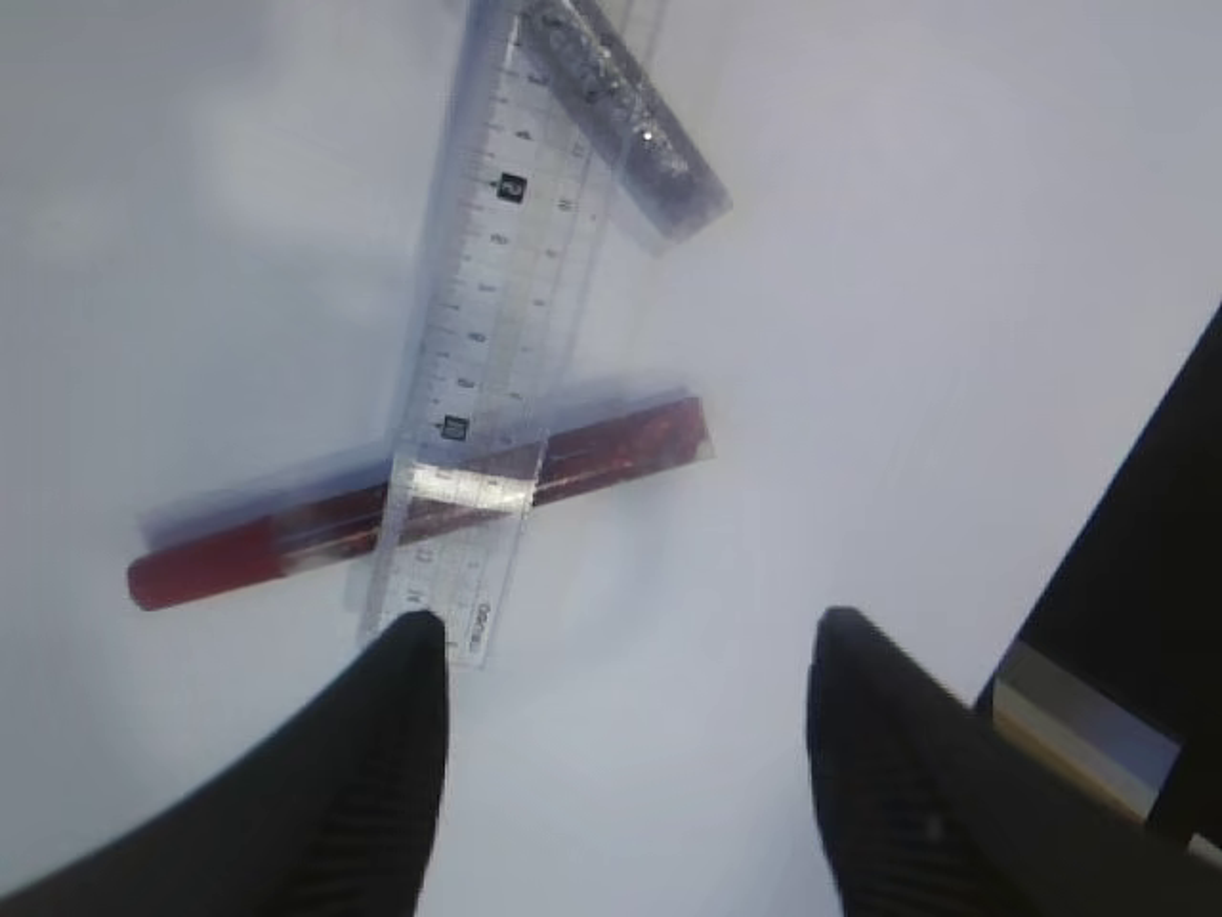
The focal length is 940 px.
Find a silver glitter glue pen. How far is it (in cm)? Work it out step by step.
Pixel: (604, 90)
Opposite edges: (587, 135), (653, 89)
Size in the image = √((653 − 587)² + (135 − 89)²) = 80 px
Real size ≈ 1.5 cm
Depth = focal length × real size / size in the image = 940 × 1.5 / 80 = 17.6 cm
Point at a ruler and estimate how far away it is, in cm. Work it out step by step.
Pixel: (524, 191)
Opposite edges: (420, 317), (572, 349)
Size in the image = √((572 − 420)² + (349 − 317)²) = 155 px
Real size ≈ 3.3 cm
Depth = focal length × real size / size in the image = 940 × 3.3 / 155 = 20.0 cm
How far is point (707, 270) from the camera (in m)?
0.201
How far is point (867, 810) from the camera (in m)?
0.097
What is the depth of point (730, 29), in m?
0.186
